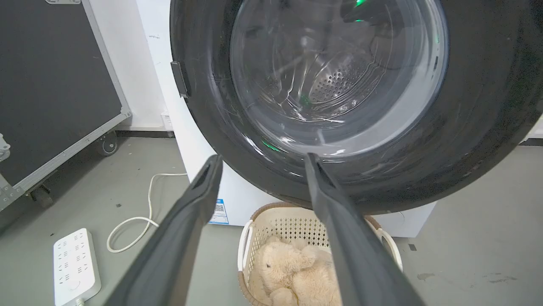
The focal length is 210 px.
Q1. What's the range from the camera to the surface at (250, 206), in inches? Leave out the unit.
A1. 21.9

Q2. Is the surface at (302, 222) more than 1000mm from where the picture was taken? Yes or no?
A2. no

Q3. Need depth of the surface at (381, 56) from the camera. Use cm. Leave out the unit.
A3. 35.9

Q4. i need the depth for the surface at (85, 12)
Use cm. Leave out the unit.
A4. 82.3

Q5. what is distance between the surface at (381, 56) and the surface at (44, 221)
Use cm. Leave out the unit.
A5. 116.5

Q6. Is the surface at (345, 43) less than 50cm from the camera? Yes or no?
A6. yes

